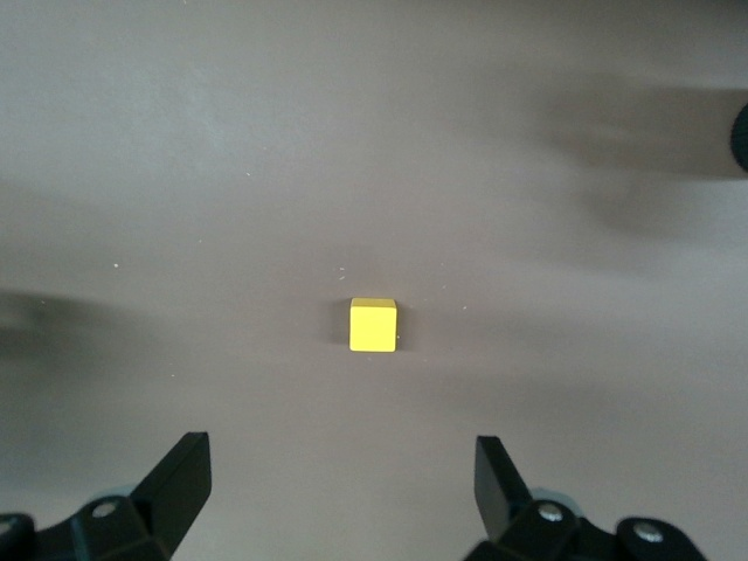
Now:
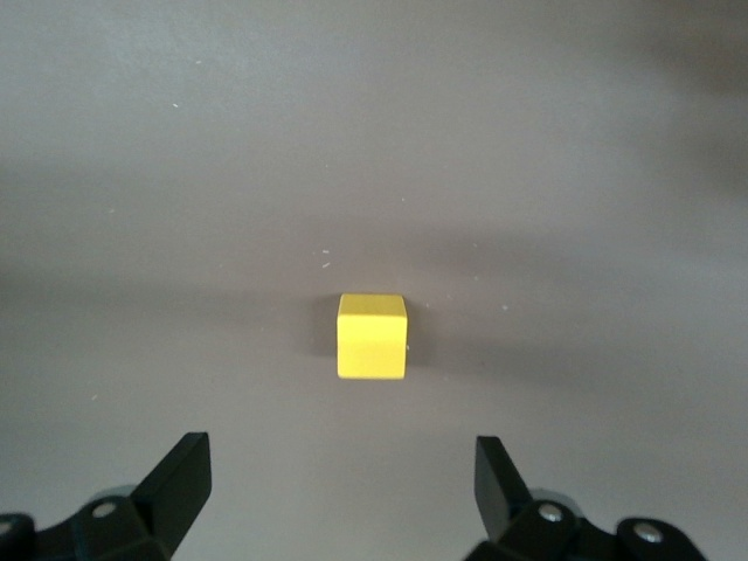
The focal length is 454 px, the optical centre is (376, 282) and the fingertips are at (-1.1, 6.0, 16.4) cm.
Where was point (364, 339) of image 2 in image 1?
[368, 322]
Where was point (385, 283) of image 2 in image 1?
[382, 291]
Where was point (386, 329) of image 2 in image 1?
[382, 316]
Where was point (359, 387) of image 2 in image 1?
[362, 368]
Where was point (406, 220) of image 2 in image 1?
[396, 248]
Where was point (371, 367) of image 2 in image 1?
[372, 343]
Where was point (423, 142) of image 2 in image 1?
[406, 196]
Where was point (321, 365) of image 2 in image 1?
[338, 350]
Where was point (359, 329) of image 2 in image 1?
[364, 315]
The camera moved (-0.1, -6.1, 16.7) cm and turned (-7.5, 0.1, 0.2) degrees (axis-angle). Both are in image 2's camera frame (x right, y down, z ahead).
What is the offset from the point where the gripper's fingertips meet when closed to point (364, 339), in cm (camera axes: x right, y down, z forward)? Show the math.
Same point in image 1: (368, 322)
Lens distortion: small
With the camera's turn undone = (368, 322) rotated by (7.5, -0.1, -0.2) degrees = (367, 262)
Shift in y = 262 − 339 = -77 px
Pixels from centre = 262 − 282 = -20 px
Depth = (focal length × move down − pixels from centre × move ahead) ÷ shift = (454 × (-6.1) − (-20) × 16.7) ÷ (-77) = (-2769.4 − (-334)) ÷ (-77) = -2435.4 ÷ (-77) = 31.6 cm
Right of the camera = (x − centre x) × depth ÷ focal length = (364 − 376) × 31.6 ÷ 454 = -0.8 cm
Down from the camera = (y − centre y) × depth ÷ focal length = (339 − 282) × 31.6 ÷ 454 = 4.0 cm
From the fingertips = (right, down, depth) − fingertips = (-0.8, 4.0, 31.6) − (-1.1, 6.0, 16.4) = (0.3, -2.0, 15.2) cm
Would closing now pinch that exact spot? no
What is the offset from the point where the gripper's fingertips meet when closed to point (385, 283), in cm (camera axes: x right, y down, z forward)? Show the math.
Same point in image 1: (382, 291)
Lens distortion: small
With the camera's turn undone = (382, 291) rotated by (7.5, -0.1, -0.2) degrees = (381, 231)
Shift in y = 231 − 283 = -52 px
Pixels from centre = 231 − 282 = -51 px
Depth = (focal length × move down − pixels from centre × move ahead) ÷ shift = (454 × (-6.1) − (-51) × 16.7) ÷ (-52) = (-2769.4 − (-851.7)) ÷ (-52) = -1917.7 ÷ (-52) = 36.9 cm
Right of the camera = (x − centre x) × depth ÷ focal length = (385 − 376) × 36.9 ÷ 454 = 0.7 cm
Down from the camera = (y − centre y) × depth ÷ focal length = (283 − 282) × 36.9 ÷ 454 = 0.1 cm
From the fingertips = (right, down, depth) − fingertips = (0.7, 0.1, 36.9) − (-1.1, 6.0, 16.4) = (1.8, -5.9, 20.5) cm
Would closing now pinch that exact spot? no
